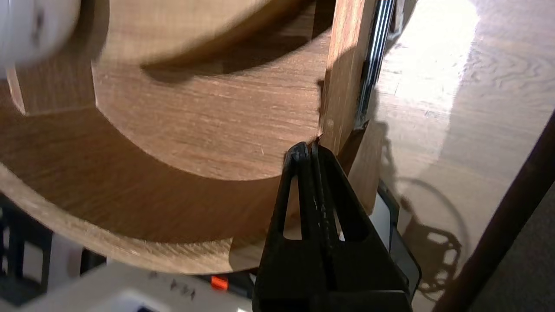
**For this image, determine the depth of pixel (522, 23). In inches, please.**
22.1 in.

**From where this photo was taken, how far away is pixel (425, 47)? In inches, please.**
25.1 in.

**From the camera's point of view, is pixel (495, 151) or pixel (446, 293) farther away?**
Pixel (446, 293).

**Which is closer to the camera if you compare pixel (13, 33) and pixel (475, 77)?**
Pixel (13, 33).

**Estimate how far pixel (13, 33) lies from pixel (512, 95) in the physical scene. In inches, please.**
31.0 in.

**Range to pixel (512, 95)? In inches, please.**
23.5 in.

